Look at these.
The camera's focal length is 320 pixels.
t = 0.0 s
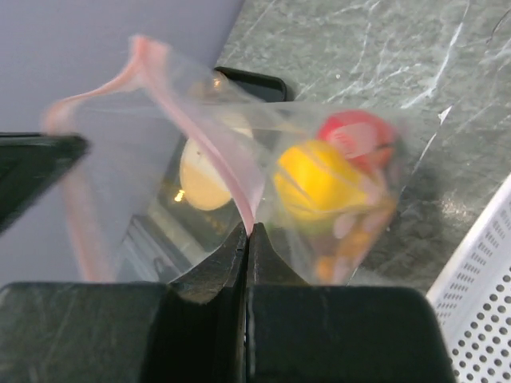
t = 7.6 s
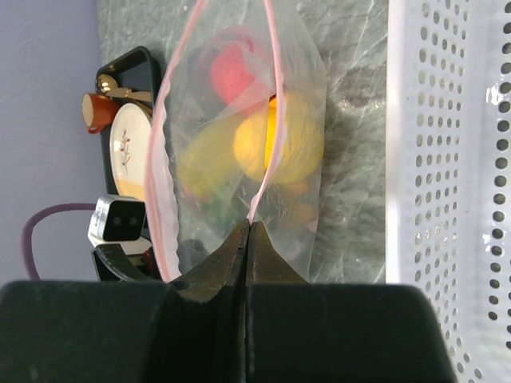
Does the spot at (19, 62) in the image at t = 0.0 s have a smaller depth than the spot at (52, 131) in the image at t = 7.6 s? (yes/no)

yes

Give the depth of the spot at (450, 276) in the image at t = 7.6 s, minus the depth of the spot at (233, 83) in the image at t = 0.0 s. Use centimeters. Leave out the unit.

-44.2

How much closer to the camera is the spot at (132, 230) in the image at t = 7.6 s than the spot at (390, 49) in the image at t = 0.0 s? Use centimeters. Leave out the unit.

15.0

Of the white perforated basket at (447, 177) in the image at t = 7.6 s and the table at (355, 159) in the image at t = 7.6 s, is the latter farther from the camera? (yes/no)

yes

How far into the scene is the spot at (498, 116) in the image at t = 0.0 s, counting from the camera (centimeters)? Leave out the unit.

35.9

